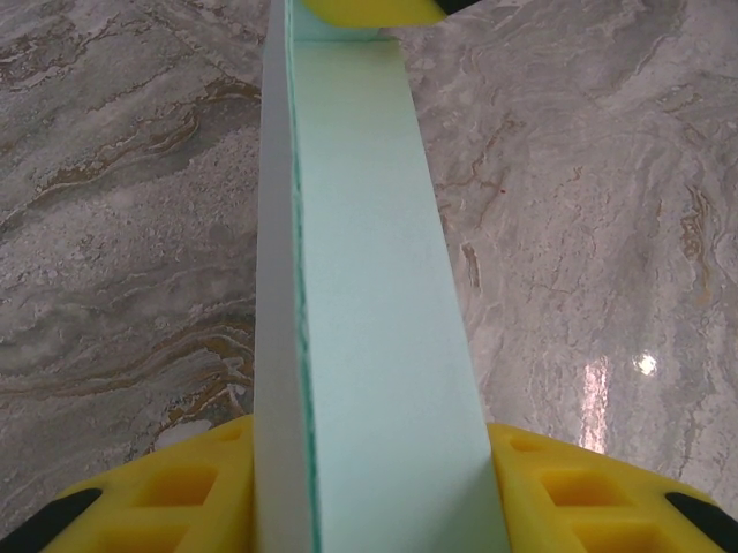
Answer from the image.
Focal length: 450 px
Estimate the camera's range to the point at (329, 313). Its depth is about 3.1 in.
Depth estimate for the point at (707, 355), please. Close to 8.1 in.
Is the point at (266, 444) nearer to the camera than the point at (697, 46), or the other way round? Should be the point at (266, 444).
